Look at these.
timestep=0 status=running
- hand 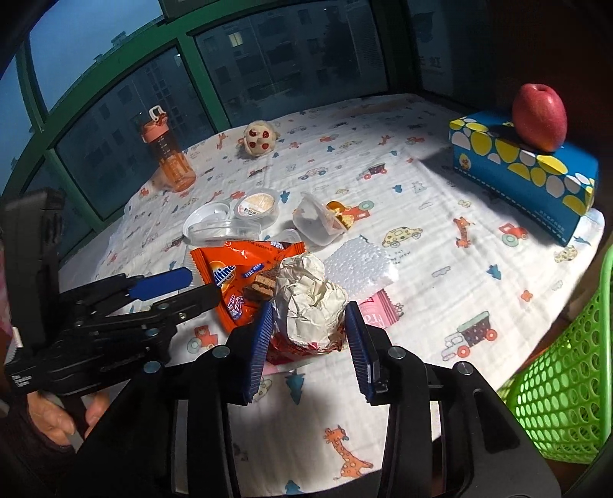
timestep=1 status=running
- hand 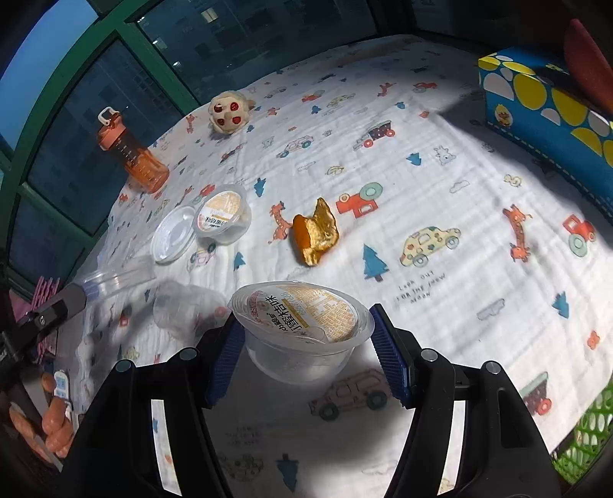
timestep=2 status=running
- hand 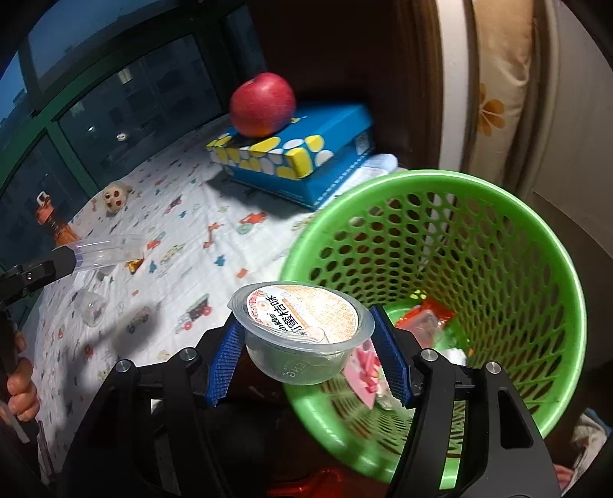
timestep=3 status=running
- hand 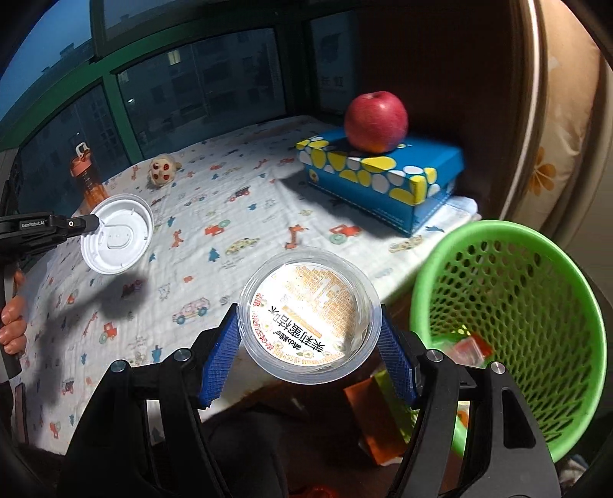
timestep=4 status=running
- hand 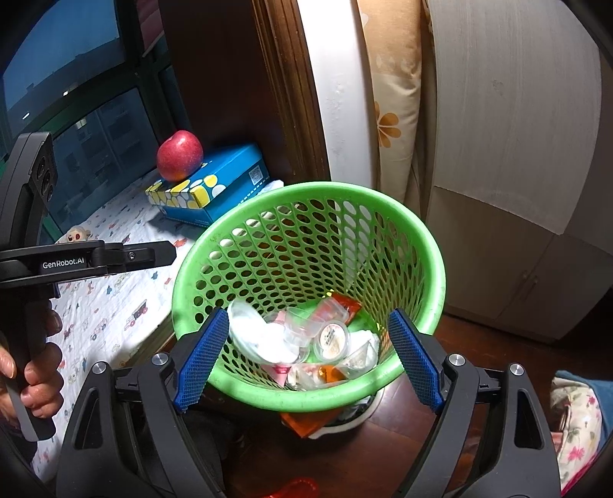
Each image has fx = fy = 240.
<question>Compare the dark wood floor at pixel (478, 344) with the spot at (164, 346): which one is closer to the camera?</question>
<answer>the spot at (164, 346)</answer>
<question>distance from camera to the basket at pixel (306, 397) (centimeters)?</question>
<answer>about 12.8cm</answer>
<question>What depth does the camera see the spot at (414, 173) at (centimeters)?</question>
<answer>about 67.1cm</answer>
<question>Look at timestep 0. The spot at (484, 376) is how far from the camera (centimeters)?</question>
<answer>about 12.4cm</answer>
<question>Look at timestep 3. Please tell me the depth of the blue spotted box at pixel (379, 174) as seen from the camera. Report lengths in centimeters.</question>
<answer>about 25.6cm</answer>
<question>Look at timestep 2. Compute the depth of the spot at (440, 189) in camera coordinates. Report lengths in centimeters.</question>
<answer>about 21.3cm</answer>
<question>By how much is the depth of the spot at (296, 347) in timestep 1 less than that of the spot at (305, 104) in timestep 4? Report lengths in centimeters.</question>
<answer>25.1cm</answer>
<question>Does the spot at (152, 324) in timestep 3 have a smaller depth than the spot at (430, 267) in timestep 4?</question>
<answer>nope</answer>
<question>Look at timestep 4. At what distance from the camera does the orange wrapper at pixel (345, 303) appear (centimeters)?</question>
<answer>about 41.5cm</answer>
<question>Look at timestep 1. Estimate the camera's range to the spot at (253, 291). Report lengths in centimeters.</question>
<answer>about 11.0cm</answer>
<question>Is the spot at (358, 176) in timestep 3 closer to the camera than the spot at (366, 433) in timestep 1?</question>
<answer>nope</answer>
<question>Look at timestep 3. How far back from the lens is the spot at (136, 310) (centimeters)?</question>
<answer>about 25.9cm</answer>
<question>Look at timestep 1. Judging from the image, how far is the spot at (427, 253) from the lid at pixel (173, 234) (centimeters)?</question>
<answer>about 31.9cm</answer>
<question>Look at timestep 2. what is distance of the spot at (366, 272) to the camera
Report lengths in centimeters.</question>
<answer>about 28.4cm</answer>
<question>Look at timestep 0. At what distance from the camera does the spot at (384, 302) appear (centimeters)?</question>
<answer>about 18.8cm</answer>
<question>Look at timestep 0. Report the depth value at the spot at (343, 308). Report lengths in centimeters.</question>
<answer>about 12.3cm</answer>
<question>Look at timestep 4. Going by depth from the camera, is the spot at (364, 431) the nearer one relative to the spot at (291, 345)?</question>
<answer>nope</answer>
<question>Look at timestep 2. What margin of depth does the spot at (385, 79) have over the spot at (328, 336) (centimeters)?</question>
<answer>about 14.3cm</answer>
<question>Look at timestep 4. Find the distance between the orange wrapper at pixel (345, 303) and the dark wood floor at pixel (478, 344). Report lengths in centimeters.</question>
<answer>about 64.4cm</answer>
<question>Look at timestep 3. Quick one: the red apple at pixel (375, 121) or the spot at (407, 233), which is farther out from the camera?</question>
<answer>the spot at (407, 233)</answer>
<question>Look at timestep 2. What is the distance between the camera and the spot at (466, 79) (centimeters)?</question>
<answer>about 33.9cm</answer>
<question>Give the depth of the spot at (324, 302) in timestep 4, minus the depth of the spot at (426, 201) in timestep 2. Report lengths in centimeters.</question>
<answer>17.8cm</answer>
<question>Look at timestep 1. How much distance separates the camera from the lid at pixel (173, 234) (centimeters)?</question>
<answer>about 30.3cm</answer>
